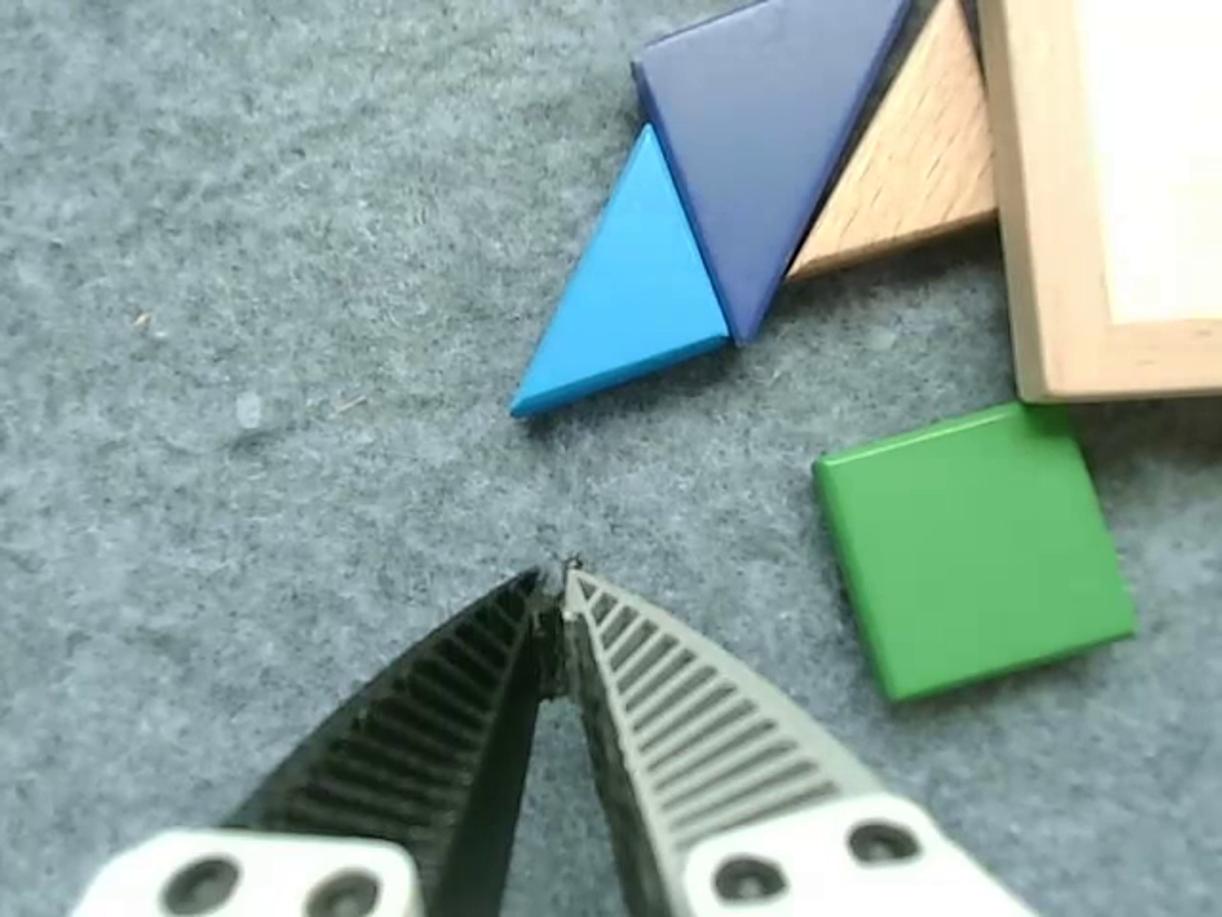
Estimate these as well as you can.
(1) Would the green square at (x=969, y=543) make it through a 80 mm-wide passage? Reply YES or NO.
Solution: YES.
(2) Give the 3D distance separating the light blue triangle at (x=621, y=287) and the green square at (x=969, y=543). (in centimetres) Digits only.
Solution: 6.0
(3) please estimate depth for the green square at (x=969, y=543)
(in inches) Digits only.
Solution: 4.7
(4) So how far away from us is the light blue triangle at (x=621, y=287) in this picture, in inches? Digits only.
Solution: 5.0
